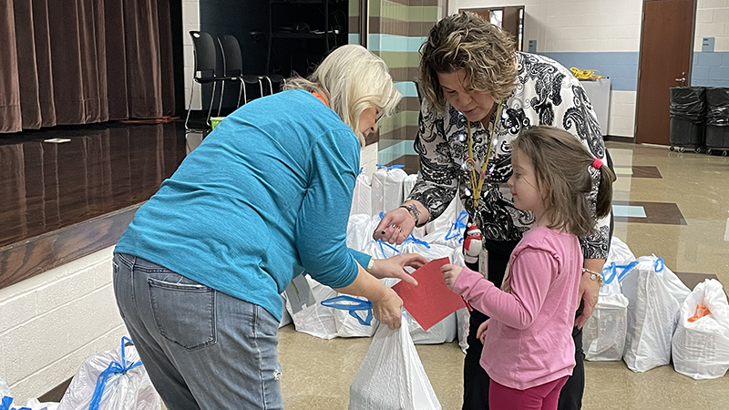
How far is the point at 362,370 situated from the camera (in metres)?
1.87

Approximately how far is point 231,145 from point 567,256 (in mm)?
758

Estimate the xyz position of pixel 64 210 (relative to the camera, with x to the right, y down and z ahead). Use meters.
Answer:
(-1.06, 0.02, 2.40)

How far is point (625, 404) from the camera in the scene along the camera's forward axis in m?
2.36

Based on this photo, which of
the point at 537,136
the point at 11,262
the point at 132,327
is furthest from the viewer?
the point at 11,262

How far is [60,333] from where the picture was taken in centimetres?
198

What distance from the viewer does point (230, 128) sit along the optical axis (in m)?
1.23

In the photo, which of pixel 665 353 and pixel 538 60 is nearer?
pixel 538 60

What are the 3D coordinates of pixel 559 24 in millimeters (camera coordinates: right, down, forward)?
(3274, -3030, 11438)

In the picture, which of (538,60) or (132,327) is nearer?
(132,327)

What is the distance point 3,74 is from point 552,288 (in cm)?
520

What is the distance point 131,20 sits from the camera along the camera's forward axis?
287 inches

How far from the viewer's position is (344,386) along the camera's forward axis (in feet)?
8.06

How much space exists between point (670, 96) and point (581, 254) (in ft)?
31.9

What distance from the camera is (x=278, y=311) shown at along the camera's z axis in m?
1.20

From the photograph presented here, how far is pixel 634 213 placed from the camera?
18.1ft

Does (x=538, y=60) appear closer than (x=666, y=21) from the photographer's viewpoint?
Yes

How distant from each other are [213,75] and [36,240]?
16.5ft

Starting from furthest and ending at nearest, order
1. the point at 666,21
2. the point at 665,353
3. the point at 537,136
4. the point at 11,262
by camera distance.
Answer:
the point at 666,21 > the point at 665,353 > the point at 11,262 > the point at 537,136

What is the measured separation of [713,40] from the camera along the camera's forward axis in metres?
9.95

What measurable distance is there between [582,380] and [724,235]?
362cm

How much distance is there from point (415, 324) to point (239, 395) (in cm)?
170

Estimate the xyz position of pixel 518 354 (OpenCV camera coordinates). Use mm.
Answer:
(337, 329, 1497)
